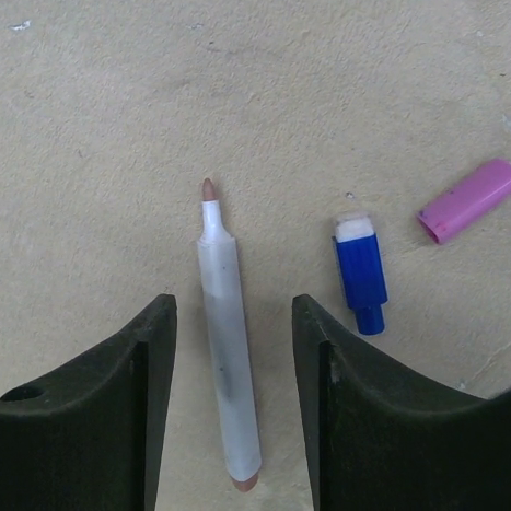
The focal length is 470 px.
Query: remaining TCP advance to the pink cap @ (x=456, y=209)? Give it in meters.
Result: 0.020 m from the fingertips.
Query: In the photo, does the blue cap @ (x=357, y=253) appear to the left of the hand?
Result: No
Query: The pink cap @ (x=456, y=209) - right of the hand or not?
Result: Yes
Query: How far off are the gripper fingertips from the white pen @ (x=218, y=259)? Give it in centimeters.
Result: About 1.7 cm.
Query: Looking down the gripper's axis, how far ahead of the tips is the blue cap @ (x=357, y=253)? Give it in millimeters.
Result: 10 mm along the approach axis.
